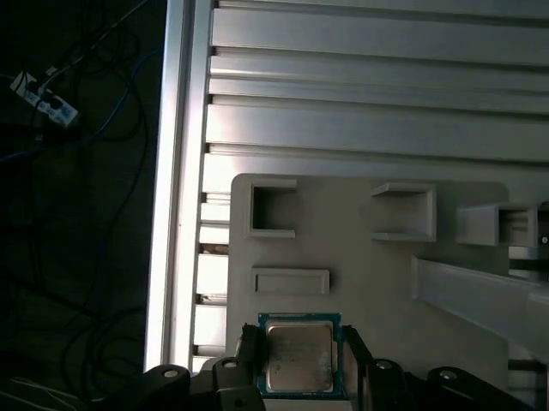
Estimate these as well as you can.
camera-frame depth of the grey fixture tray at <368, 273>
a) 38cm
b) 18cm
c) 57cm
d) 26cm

d

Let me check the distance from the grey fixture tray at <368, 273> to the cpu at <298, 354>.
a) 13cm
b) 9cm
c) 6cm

a

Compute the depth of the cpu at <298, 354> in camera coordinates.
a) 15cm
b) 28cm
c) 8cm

a

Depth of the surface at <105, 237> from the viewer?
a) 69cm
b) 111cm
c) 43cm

b

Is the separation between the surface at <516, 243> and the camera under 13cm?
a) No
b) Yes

a

